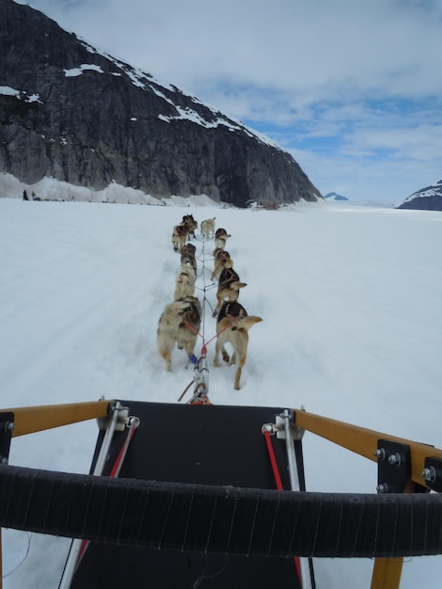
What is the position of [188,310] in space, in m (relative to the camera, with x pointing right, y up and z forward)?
(-0.30, -0.14, 3.45)

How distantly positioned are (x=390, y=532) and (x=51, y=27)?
8657cm

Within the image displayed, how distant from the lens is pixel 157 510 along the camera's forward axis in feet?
1.79

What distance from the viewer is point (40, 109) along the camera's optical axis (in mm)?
59312

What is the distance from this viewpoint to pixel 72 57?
6619 cm

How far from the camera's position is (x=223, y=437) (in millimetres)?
1837

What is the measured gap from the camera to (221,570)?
1249 millimetres

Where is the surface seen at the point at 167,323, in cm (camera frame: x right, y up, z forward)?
(-48, -26, 337)

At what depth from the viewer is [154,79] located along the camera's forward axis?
77.8m

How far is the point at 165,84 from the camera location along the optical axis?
7888 cm

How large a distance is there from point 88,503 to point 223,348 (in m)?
3.08

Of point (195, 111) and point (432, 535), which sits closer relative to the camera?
point (432, 535)

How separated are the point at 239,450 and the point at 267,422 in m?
0.22

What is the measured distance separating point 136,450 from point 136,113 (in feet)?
245

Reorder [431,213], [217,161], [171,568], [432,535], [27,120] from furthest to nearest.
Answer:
[217,161], [27,120], [431,213], [171,568], [432,535]

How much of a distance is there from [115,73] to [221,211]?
63027mm

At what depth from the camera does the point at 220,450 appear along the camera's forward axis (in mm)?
1764

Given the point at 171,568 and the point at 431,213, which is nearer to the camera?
the point at 171,568

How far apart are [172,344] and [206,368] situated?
854mm

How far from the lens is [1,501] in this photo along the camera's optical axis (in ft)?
1.83

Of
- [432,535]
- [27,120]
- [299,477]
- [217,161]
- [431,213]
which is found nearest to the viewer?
[432,535]

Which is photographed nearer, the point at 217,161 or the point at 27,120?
the point at 27,120

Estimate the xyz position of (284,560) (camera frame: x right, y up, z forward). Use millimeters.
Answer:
(221, -925, 1295)
